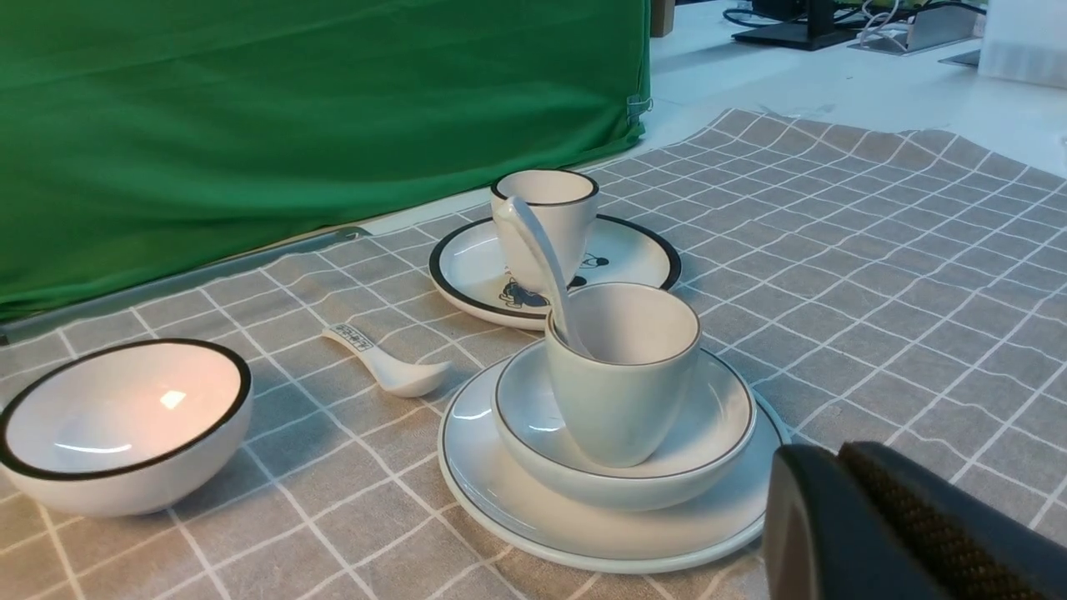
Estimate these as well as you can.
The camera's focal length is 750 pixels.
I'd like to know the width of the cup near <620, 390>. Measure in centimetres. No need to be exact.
7 centimetres.
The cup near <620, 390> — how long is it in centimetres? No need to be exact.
9 centimetres.
